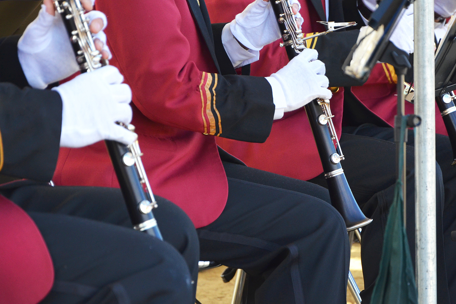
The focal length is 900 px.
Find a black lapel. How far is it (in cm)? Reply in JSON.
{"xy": [194, 6], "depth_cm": 154.4}
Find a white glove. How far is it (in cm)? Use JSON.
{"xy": [50, 49], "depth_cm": 135.7}
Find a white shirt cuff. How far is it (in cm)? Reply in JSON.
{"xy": [237, 50], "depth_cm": 169.8}
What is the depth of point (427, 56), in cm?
128.7
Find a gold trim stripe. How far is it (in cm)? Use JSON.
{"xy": [203, 103], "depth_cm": 144.1}
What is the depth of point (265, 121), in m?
1.487
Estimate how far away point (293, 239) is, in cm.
147.4
